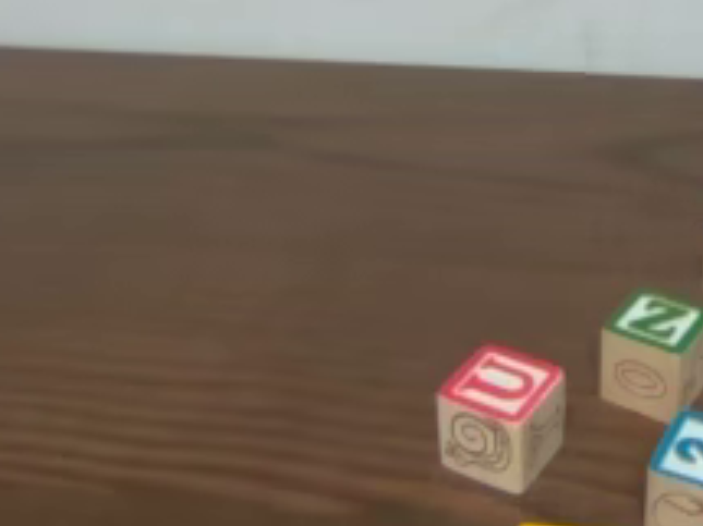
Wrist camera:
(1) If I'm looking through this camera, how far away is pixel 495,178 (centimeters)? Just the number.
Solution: 50.4
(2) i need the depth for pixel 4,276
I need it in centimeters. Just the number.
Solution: 47.4
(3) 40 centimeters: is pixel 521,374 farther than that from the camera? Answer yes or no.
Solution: no
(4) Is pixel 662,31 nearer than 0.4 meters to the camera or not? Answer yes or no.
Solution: no
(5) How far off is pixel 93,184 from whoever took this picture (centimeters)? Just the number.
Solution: 53.5
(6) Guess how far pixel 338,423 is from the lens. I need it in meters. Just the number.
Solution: 0.368
